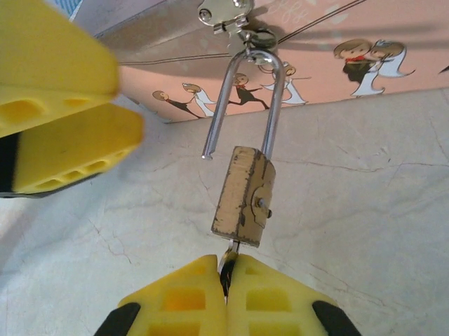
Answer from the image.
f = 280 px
Of the two candidates, the padlock at column 245, row 196 and the pink tin at column 336, row 78, the one nearest the TCP is the padlock.
Pointing the fingers straight at the key at column 229, row 254 calls for a shift of 0.1 cm to the right and 1.0 cm up.
